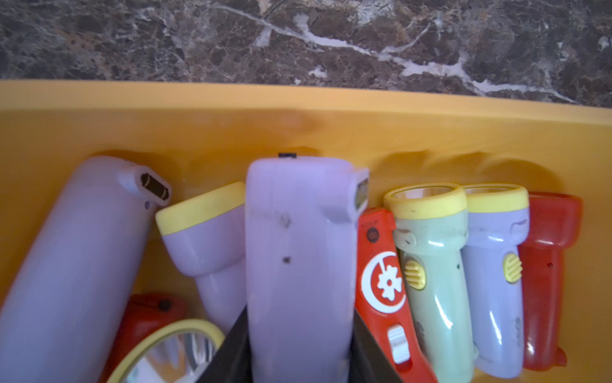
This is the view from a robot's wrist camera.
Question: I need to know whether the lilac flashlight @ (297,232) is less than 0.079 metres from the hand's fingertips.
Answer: yes

